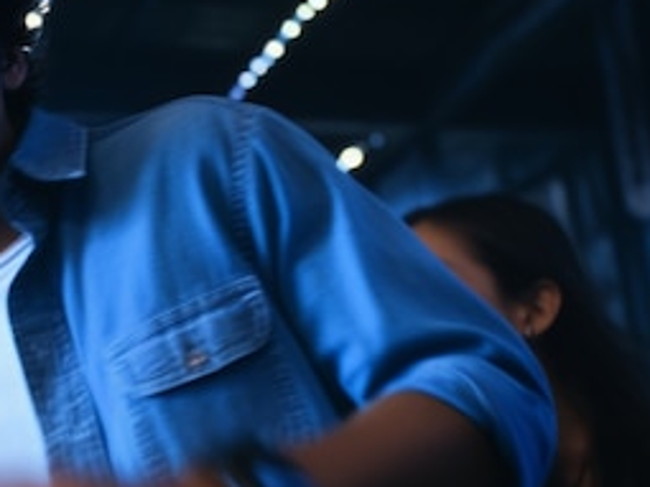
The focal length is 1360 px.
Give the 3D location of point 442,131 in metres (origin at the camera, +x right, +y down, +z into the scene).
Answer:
(0.55, -0.53, 6.61)

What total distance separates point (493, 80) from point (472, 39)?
0.22 meters

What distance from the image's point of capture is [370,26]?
6127 mm

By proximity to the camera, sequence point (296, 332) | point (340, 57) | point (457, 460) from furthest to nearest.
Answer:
point (340, 57)
point (296, 332)
point (457, 460)

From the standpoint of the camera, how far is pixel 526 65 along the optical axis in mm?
6699

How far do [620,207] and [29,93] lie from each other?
17.3 ft

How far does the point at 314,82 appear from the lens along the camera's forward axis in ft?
20.7

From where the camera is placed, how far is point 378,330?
113 centimetres

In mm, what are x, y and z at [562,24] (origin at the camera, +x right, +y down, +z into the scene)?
(989, -920, 5892)

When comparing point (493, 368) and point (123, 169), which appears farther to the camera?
point (123, 169)

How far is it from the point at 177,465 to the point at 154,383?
0.08m

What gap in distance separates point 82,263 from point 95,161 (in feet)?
0.38

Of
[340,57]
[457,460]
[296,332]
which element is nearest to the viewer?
[457,460]

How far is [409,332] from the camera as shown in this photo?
1115 millimetres

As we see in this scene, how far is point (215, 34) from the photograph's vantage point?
5953mm

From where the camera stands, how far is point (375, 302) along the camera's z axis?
1.14 meters

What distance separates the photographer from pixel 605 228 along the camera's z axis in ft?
22.7

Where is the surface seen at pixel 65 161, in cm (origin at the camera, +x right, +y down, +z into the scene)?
(-26, -8, 136)

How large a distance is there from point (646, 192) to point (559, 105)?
1.98m

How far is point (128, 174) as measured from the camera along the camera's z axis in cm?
133

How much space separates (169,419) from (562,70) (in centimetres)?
585

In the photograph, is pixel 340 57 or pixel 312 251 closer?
pixel 312 251
